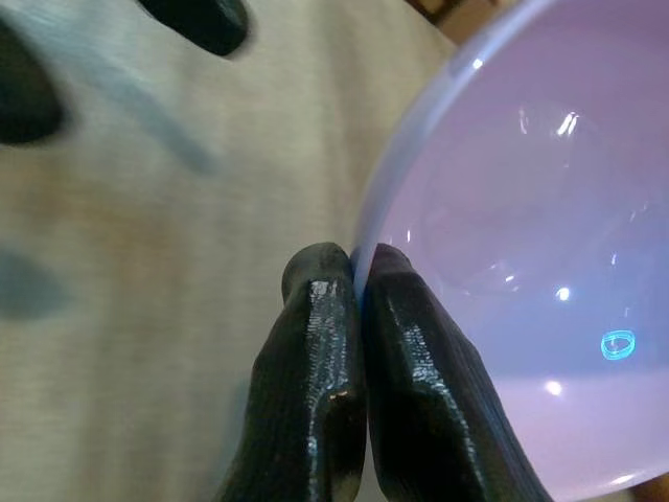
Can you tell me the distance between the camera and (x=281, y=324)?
0.215ft

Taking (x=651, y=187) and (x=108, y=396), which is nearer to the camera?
(x=108, y=396)

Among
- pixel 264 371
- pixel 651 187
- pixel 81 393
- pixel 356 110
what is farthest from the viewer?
pixel 356 110

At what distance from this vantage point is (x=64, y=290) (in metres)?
0.113

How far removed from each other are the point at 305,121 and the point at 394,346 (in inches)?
6.91

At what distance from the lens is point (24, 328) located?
10.4 cm

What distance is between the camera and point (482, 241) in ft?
0.435

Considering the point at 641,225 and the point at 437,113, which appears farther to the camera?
the point at 641,225

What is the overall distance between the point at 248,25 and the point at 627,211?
0.450 feet

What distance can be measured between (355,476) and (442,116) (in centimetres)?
5.7

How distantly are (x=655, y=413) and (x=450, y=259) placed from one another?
9.0 centimetres

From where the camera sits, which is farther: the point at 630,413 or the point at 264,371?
the point at 630,413

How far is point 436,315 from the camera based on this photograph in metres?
0.065

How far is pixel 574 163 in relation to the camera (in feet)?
0.416

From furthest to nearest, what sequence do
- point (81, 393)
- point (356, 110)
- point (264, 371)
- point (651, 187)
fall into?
1. point (356, 110)
2. point (651, 187)
3. point (81, 393)
4. point (264, 371)

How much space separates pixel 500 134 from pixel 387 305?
0.071 metres

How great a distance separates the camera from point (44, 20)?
15.0cm

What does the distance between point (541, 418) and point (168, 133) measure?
6.68 inches

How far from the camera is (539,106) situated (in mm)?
111

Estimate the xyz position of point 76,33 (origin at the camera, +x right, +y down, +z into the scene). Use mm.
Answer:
(-97, -79, 156)

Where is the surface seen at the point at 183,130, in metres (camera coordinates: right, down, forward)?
(-0.060, -0.045, 0.166)

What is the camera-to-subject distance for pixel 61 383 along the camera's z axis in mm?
103

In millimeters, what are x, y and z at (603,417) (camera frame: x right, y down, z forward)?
(92, 59, 144)
